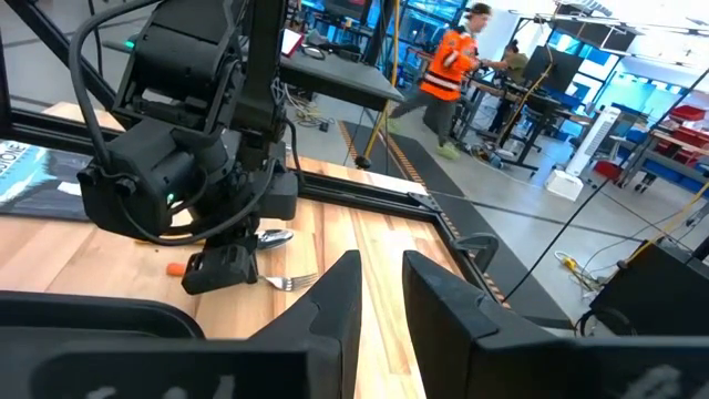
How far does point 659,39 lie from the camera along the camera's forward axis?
4.298 metres

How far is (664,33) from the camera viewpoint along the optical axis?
14.001 ft

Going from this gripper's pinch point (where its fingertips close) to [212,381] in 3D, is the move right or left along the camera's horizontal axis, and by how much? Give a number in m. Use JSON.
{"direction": "left", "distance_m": 0.025}

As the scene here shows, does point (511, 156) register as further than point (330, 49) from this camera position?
Yes

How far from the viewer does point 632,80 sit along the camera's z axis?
4.547 meters

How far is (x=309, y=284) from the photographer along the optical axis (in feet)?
1.547

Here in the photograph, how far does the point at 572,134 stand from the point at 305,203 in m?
5.249

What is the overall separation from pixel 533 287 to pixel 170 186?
253.4cm

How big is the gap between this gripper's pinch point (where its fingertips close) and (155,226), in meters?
0.215

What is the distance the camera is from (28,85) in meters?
2.313

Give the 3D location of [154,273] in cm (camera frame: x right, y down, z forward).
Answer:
(-22.4, 8.1, 40.4)

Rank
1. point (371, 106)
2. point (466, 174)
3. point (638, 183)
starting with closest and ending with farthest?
point (371, 106) < point (466, 174) < point (638, 183)

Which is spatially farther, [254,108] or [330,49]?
[330,49]

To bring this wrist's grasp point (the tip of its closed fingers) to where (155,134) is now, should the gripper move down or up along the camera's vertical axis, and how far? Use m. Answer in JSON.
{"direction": "up", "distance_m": 0.067}

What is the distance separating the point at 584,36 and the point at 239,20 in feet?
18.358

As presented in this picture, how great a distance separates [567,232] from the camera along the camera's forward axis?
10.951 feet

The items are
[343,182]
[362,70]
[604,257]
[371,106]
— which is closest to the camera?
[343,182]

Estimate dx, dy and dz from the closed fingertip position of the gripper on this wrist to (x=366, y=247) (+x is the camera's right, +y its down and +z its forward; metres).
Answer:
(0.012, 0.057, 0.477)

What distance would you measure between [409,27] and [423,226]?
16.255 ft

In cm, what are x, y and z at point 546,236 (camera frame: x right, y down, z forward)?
(169.7, 30.6, 311.4)

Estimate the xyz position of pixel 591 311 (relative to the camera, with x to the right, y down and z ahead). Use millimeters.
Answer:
(1339, 619, 1993)

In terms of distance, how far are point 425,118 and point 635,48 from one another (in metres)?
2.675

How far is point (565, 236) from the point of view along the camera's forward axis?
10.657ft

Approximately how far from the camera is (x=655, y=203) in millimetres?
4740

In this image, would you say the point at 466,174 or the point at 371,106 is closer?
the point at 371,106

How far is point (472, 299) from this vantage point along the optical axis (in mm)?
73

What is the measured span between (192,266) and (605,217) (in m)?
4.877
